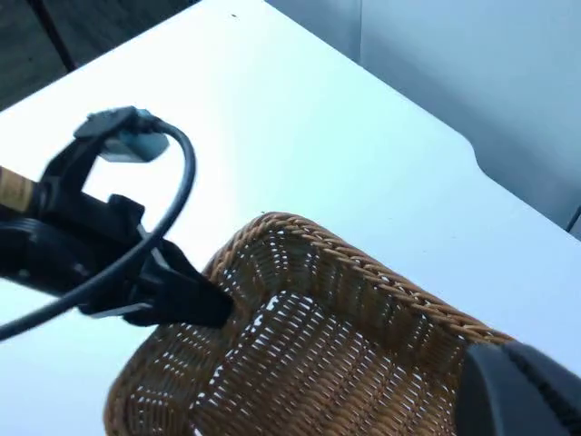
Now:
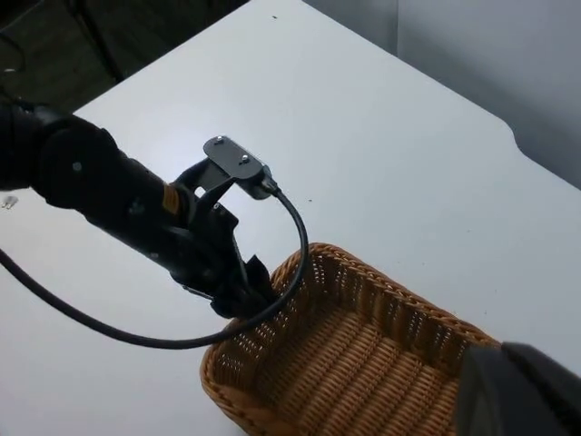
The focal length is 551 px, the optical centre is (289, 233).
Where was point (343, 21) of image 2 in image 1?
[305, 23]
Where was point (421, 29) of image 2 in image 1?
[383, 36]
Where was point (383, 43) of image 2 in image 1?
[345, 48]
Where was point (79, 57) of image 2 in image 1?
[35, 46]
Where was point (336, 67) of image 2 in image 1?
[294, 71]
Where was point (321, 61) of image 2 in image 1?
[279, 64]
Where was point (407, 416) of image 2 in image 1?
out of view
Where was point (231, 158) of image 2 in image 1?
moved
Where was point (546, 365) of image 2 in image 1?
on the gripper
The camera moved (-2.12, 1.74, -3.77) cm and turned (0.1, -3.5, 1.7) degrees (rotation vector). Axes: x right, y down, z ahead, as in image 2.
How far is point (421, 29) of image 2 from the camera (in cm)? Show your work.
Match in image 1: (383, 36)
Lens distortion: small
Corrected for the turn = (383, 36) rotated by (-0.1, 3.5, -1.7) degrees = (412, 31)
Shift in x = 412 - 421 = -9 px, too small to triangulate
Depth ≈ 82.7 cm
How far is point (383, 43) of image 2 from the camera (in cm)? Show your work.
Match in image 1: (345, 48)
Lens distortion: small
Corrected for the turn = (345, 48) rotated by (-0.1, 3.5, -1.7) degrees = (374, 46)
Shift in x = 374 - 383 = -9 px, too small to triangulate
Depth ≈ 92.4 cm
